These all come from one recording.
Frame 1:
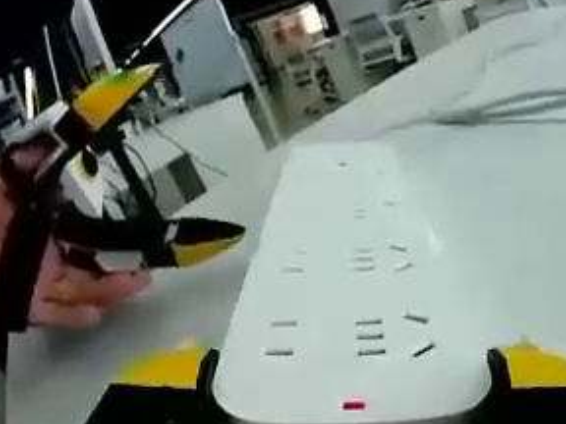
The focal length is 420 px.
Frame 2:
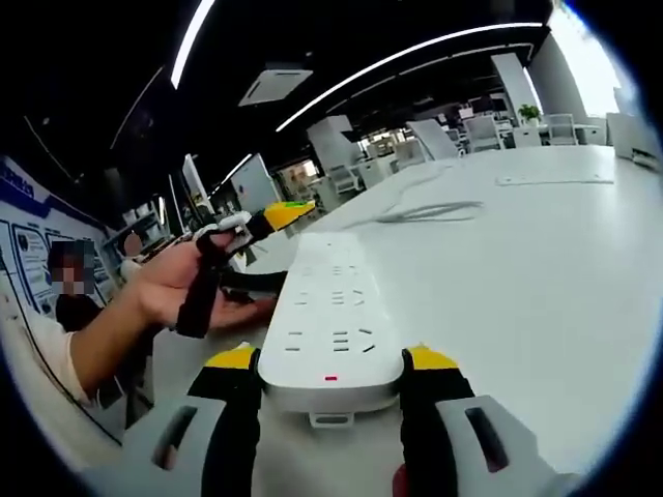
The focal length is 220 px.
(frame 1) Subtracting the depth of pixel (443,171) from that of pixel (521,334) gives -0.143 metres.
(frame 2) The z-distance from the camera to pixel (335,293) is 0.148 metres.
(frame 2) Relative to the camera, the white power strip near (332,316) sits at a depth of 0.123 metres.
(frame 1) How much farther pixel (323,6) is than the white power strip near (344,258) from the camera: 4.807 metres.
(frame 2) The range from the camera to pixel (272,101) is 3.540 metres.
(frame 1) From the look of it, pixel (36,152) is 0.212 metres from the camera.
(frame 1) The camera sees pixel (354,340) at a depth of 0.106 metres.
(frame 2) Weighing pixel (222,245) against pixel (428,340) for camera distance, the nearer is pixel (428,340).
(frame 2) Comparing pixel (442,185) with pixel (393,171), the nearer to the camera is pixel (442,185).
